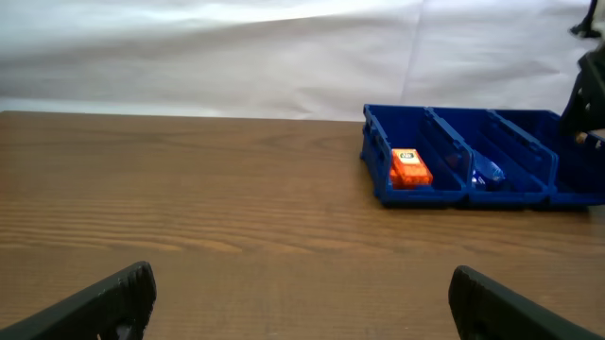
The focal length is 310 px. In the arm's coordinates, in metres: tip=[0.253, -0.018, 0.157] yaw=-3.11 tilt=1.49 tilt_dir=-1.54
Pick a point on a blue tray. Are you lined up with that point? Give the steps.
Blue tray: at (379, 179)
Where the gripper would land if lowered vertically: below the image
Gap right in the image ≈ 0.093 m
Gap up in the image ≈ 0.264 m
Image right, in the arm's axes = (cos(yaw), sin(yaw)) = (cos(-3.11), sin(-3.11)) = (-1.000, -0.032)
Image up, in the arm's axes = (-sin(yaw), cos(yaw)) = (0.032, -1.000)
Move = gap right * image right + gap up * image up = 0.093 * (-1.000, -0.032) + 0.264 * (0.032, -1.000) = (-0.085, -0.267) m
Goal = tip + move = (0.253, -0.018) + (-0.085, -0.267) = (0.168, -0.285) m
Distance to move = sqrt((-0.085)^2 + (-0.267)^2) = 0.280 m
Lined up (within 0.02 m)? 0.280 >= 0.02, so no
